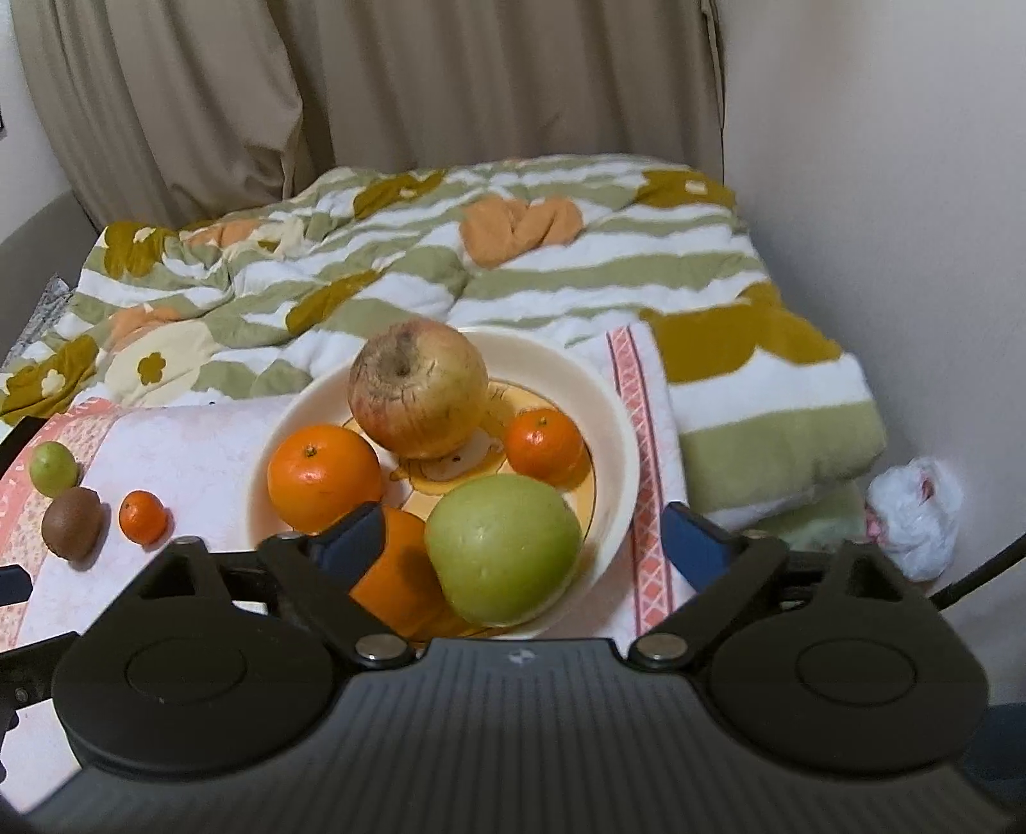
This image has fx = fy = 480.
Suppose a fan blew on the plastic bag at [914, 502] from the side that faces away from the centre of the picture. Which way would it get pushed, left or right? left
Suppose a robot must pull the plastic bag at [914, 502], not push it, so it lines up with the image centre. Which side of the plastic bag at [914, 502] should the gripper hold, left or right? left
